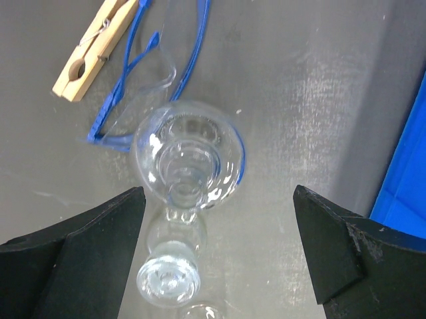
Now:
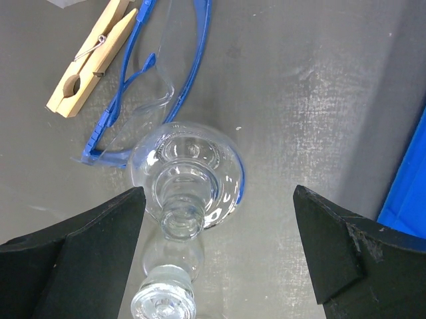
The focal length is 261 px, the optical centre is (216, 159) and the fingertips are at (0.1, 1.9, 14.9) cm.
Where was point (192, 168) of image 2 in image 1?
[194, 147]
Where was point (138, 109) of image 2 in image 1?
[141, 90]
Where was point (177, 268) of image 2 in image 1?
[181, 244]
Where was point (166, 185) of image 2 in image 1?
[169, 164]
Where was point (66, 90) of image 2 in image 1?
[71, 73]
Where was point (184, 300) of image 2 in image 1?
[188, 271]
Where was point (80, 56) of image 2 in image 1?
[85, 41]
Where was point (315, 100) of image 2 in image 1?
[313, 82]
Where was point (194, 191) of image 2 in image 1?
[196, 169]
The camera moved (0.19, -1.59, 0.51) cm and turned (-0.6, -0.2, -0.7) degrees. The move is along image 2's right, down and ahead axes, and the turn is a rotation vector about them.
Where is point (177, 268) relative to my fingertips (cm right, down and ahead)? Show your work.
Match in image 1: (181, 244)
Lens distortion: small
Without the rotation = (181, 244) rotated by (0.6, 0.2, 0.7) degrees = (181, 241)
Shift in y = 241 - 268 = -27 px
Pixels from centre = 241 - 159 = 82 px
Depth = (focal length × move down - pixels from centre × move ahead) / shift = (261 × (-1.59) - 82 × 0.51) / (-27) = (-414.99 - 41.82) / (-27) = -456.81 / (-27) = 16.9 cm
Right of the camera = (x - centre x) × depth / focal length = (177 - 216) × 16.9 / 261 = -2.5 cm
Down from the camera = (y - centre y) × depth / focal length = (268 - 159) × 16.9 / 261 = 7.1 cm
Offset = (right, down, depth) - fingertips = (-2.5, 7.1, 16.9) - (0.1, 1.9, 14.9) = (-2.6, 5.2, 2.0) cm
Would closing now pinch that exact spot? no
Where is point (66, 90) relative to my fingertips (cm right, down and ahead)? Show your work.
Match in image 1: (71, 73)
Lens distortion: small
Without the rotation = (71, 73) rotated by (0.6, 0.2, 0.7) degrees = (73, 68)
Shift in y = 68 - 90 = -22 px
Pixels from centre = 68 - 159 = -91 px
Depth = (focal length × move down - pixels from centre × move ahead) / shift = (261 × (-1.59) - (-91) × 0.51) / (-22) = (-414.99 - (-46.41)) / (-22) = -368.58 / (-22) = 16.8 cm
Right of the camera ≈ -9.8 cm
Down from the camera ≈ -4.6 cm
Offset = (right, down, depth) - fingertips = (-9.8, -4.6, 16.8) - (0.1, 1.9, 14.9) = (-9.9, -6.5, 1.9) cm
Would closing now pinch that exact spot? no
